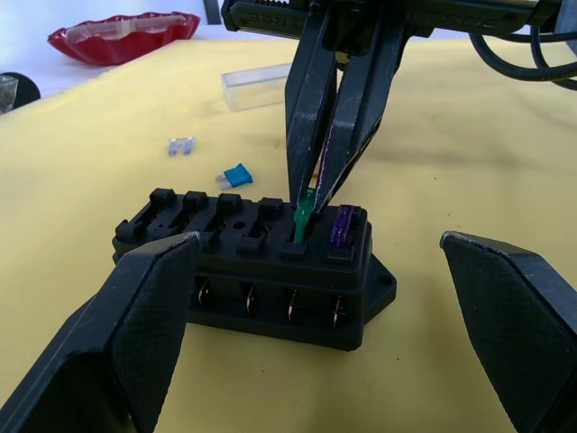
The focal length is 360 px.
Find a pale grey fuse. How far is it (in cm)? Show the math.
Position in the image: (181, 144)
Edge pixels: (167, 147), (194, 145)
Size in pixels = sqrt((194 - 167)^2 + (147 - 145)^2) = 27 px
Actual size: about 1.9 cm
Depth = focal length * actual size / size in pixels = 360 * 1.9 / 27 = 25.3 cm
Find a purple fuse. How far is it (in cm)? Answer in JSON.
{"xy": [341, 226], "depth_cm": 11.8}
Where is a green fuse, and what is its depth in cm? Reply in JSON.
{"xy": [304, 213], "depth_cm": 12.2}
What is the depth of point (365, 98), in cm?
11.5
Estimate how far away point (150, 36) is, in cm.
56.4
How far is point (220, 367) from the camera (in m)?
0.12
